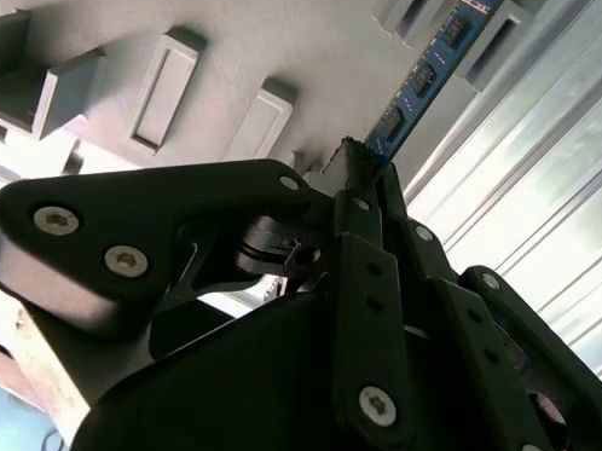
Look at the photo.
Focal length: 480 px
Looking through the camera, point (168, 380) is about 7 centimetres away.
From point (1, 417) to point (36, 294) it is 174 centimetres.
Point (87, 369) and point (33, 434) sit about 176 centimetres from each other.
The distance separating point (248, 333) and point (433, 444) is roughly 3 centimetres.
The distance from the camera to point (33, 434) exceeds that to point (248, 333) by 144 centimetres.
